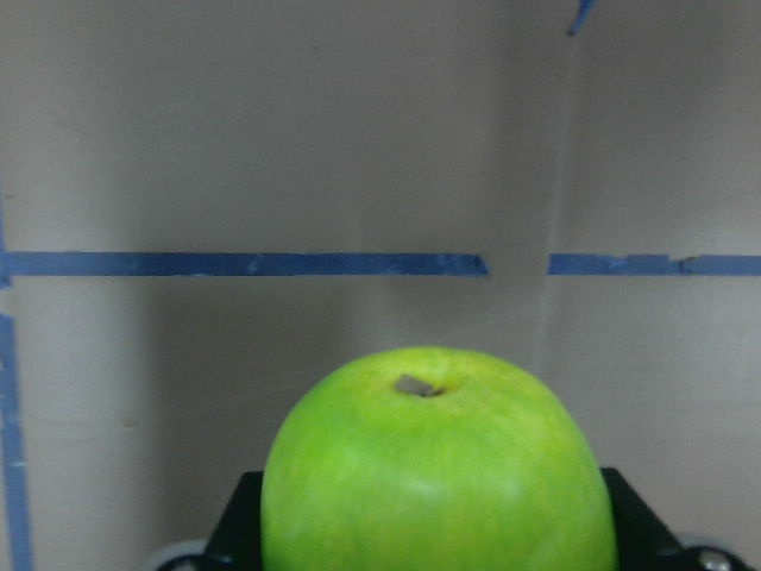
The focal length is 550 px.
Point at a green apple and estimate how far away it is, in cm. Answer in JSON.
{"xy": [426, 458], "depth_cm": 12.5}
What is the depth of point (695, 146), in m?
0.249
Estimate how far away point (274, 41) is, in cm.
21.9
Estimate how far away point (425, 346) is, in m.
0.253
